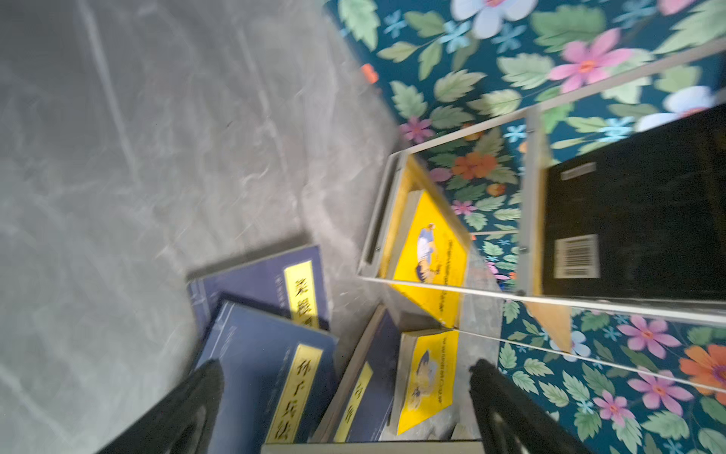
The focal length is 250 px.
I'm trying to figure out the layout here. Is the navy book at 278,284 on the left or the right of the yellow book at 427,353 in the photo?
left
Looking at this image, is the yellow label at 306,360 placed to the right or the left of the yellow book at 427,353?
left
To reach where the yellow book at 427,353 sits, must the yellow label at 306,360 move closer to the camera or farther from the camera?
farther
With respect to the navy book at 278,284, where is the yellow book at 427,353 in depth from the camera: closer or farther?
farther
